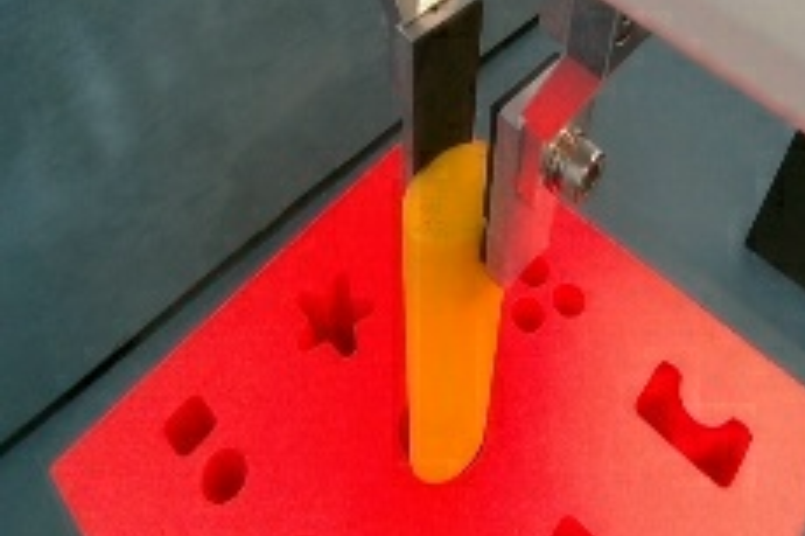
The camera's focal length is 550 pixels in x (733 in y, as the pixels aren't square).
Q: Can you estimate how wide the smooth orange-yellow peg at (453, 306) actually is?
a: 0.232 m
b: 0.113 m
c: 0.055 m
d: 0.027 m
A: d
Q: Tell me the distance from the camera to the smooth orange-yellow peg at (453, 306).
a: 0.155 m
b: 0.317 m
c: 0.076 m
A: a
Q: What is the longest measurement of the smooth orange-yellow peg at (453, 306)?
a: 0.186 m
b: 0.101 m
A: b
